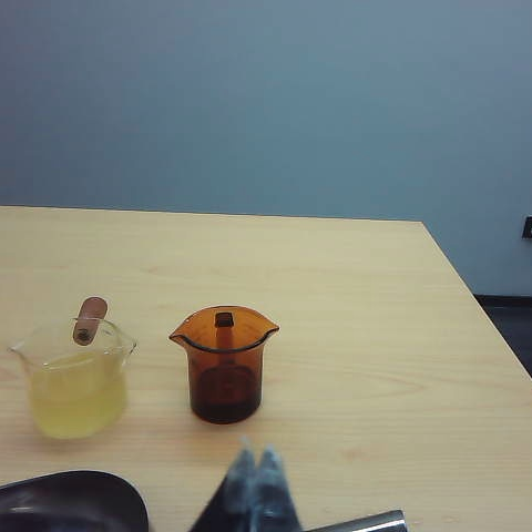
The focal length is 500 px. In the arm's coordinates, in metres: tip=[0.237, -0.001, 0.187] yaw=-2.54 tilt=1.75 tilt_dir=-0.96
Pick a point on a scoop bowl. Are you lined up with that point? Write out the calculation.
Scoop bowl: pixel (55, 505)
Going straight down, the gripper lands: below the picture
Gap right in the picture ≈ -0.100 m
Gap up in the picture ≈ 0.095 m
Picture right, in the arm's axes = (cos(yaw), sin(yaw)) = (cos(-2.54), sin(-2.54)) = (-0.824, -0.566)
Picture up, in the arm's axes = (-sin(yaw), cos(yaw)) = (0.566, -0.824)
Move = gap right × picture right + gap up × picture up = -0.100 × (-0.824, -0.566) + 0.095 × (0.566, -0.824) = (0.136, -0.022) m
Goal = tip + move = (0.237, -0.001) + (0.136, -0.022) = (0.373, -0.023) m
Distance to move = √(0.136² + (-0.022)²) = 0.138 m
Lined up (within 0.02 m)? 0.138 ≥ 0.02, so no
